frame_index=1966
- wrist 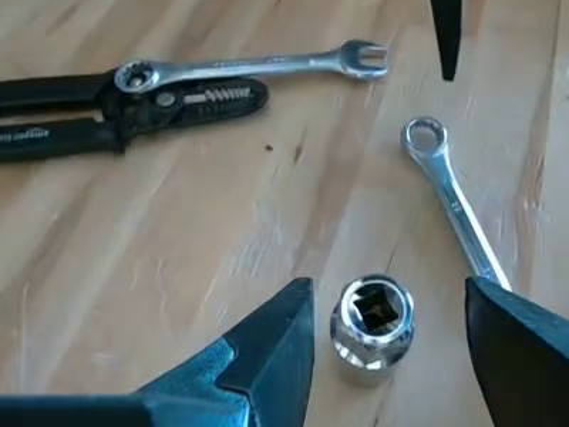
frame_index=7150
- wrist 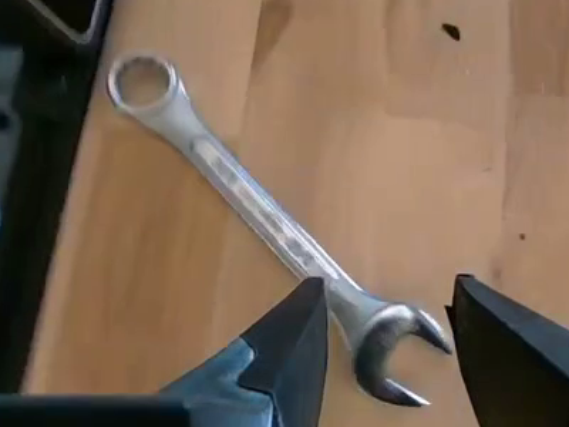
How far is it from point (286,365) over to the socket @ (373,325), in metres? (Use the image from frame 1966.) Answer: I'd say 0.062 m.
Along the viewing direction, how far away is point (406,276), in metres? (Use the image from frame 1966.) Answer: It's 0.193 m away.
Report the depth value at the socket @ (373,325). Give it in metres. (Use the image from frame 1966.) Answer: Approximately 0.132 m.
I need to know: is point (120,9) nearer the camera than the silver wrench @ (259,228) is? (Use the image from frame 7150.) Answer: no
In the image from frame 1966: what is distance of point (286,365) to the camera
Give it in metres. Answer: 0.076 m, roughly.
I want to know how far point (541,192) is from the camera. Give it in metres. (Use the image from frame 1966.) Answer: It's 0.205 m away.
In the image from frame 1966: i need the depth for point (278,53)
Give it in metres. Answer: Roughly 0.265 m from the viewpoint.
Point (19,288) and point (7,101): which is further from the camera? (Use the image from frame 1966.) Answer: It's point (7,101).
